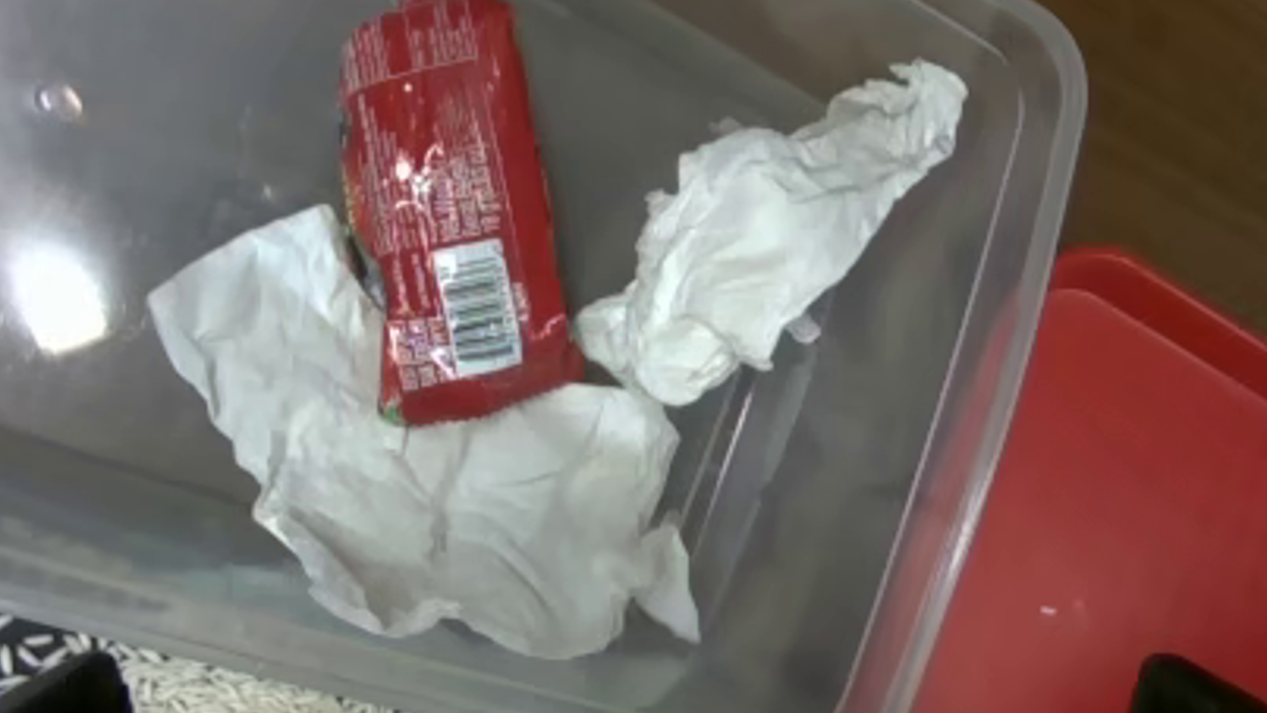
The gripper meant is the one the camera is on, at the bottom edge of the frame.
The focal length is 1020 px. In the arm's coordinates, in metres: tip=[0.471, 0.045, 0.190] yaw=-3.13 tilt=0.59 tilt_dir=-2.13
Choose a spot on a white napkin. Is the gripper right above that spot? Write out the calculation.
White napkin: pixel (470, 519)
Spot straight below the gripper: (402, 505)
Offset right in the picture ~ 0.019 m
Offset up in the picture ~ -0.005 m
Picture right, in the arm's axes = (cos(yaw), sin(yaw)) = (cos(-3.13), sin(-3.13)) = (-1.000, -0.012)
Picture up, in the arm's axes = (-sin(yaw), cos(yaw)) = (0.012, -1.000)
Move = offset right * picture right + offset up * picture up = 0.019 * (-1.000, -0.012) + (-0.005) * (0.012, -1.000) = (-0.019, 0.005) m
Target = tip + move = (0.471, 0.045) + (-0.019, 0.005) = (0.452, 0.050) m
Distance to move = sqrt((-0.019)**2 + 0.005**2) = 0.01965 m
Lined up (within 0.02 m)? 0.01965 < 0.02, so yes
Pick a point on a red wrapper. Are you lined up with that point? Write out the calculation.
Red wrapper: pixel (441, 174)
Spot straight below the gripper: (402, 505)
Offset right in the picture ~ 0.008 m
Offset up in the picture ~ 0.081 m
Picture right, in the arm's axes = (cos(yaw), sin(yaw)) = (cos(-3.13), sin(-3.13)) = (-1.000, -0.012)
Picture up, in the arm's axes = (-sin(yaw), cos(yaw)) = (0.012, -1.000)
Move = offset right * picture right + offset up * picture up = 0.008 * (-1.000, -0.012) + 0.081 * (0.012, -1.000) = (-0.007, -0.081) m
Target = tip + move = (0.471, 0.045) + (-0.007, -0.081) = (0.464, -0.036) m
Distance to move = sqrt((-0.007)**2 + (-0.081)**2) = 0.081 m
Lined up (within 0.02 m)? 0.081 >= 0.02, so no
